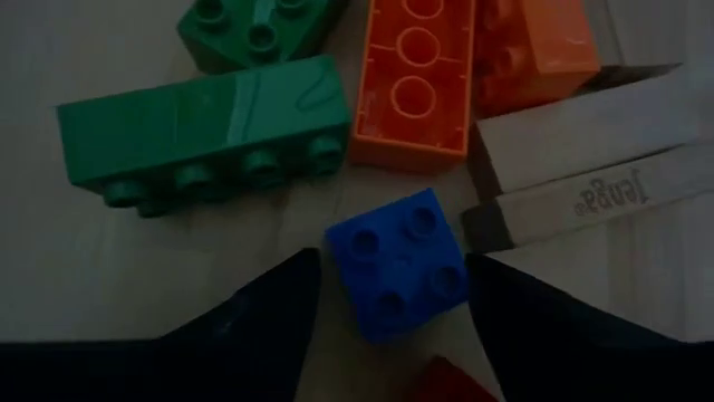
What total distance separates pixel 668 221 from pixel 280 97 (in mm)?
139

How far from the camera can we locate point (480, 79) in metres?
0.115

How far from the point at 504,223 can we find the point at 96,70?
0.433 ft

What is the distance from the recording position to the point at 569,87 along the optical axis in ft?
0.347

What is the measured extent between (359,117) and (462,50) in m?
0.038

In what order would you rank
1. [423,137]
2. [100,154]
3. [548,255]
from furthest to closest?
[548,255] → [423,137] → [100,154]

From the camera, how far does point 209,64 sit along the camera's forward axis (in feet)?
0.356

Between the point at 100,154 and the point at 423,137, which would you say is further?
the point at 423,137

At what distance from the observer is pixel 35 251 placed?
0.102 m

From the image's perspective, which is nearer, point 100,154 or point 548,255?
point 100,154

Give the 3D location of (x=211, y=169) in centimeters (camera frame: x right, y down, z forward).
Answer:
(-3.6, -0.8, 8.7)

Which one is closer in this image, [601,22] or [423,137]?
[423,137]

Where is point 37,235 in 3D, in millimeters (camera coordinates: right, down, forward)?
(-92, 9, 103)

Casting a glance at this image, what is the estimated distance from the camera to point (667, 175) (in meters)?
0.105

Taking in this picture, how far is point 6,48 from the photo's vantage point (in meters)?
0.111

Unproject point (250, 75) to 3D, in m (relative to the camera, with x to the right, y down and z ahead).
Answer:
(-0.026, -0.030, 0.085)

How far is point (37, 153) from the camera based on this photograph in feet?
0.350

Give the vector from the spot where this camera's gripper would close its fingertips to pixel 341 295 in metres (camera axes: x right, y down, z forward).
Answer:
(-0.016, 0.009, 0.000)

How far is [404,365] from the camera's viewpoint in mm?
108

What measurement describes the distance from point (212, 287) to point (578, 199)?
10.7 centimetres

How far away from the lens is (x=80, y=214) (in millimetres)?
105

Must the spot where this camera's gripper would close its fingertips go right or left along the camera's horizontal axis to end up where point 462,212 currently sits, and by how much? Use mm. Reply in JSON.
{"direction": "right", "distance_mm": 22}

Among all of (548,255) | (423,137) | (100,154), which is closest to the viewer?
(100,154)

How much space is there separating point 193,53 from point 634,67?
143 mm

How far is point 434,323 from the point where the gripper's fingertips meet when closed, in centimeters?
2.2

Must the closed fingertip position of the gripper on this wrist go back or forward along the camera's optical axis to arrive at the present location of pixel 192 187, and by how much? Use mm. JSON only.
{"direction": "back", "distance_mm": 20}

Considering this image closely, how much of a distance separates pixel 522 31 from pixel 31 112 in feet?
0.480
